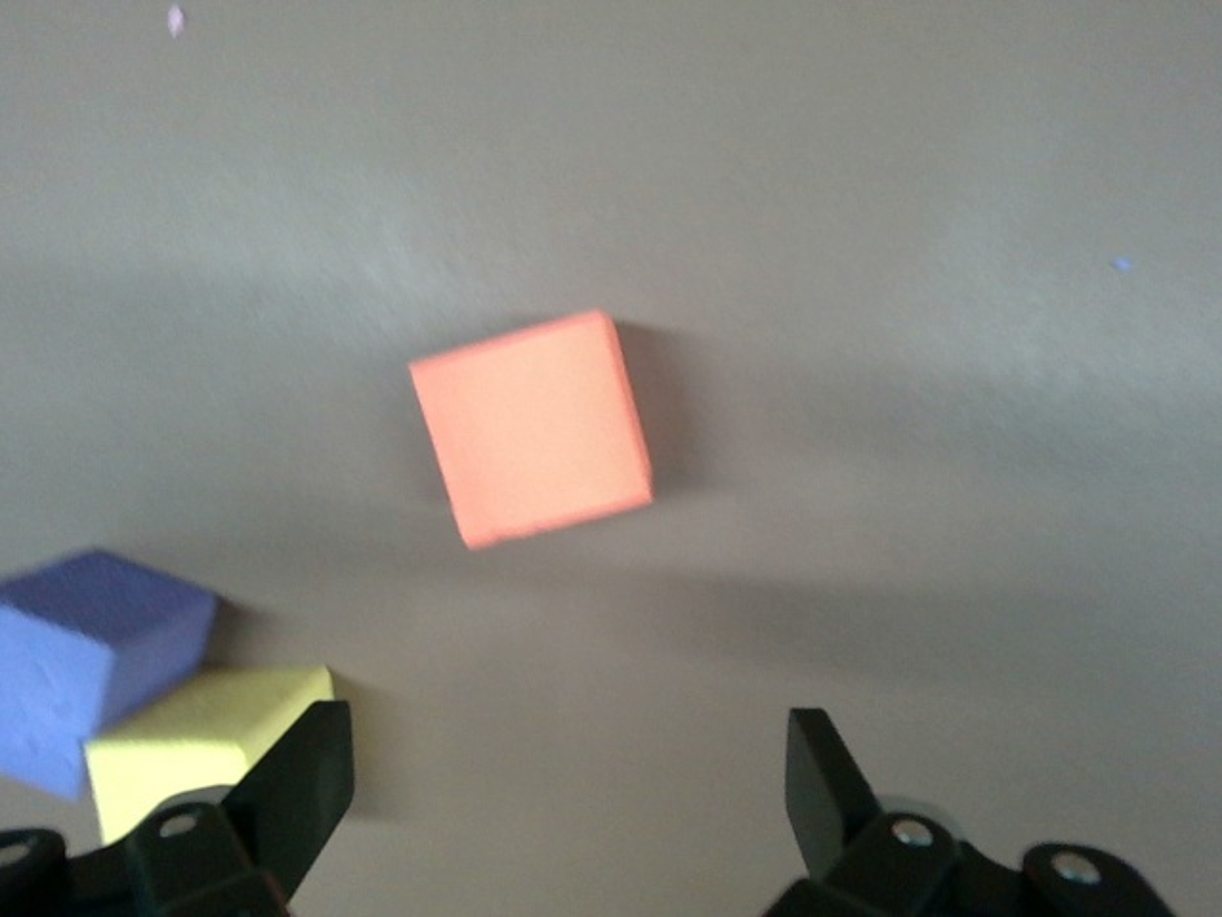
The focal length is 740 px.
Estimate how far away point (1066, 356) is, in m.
0.269
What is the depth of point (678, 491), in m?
0.288
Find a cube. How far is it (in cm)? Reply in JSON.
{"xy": [104, 631], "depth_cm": 26.1}
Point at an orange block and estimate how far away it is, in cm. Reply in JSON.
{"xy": [531, 421], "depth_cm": 22.9}
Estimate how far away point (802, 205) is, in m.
0.267
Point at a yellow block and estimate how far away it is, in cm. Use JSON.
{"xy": [205, 734], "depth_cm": 25.9}
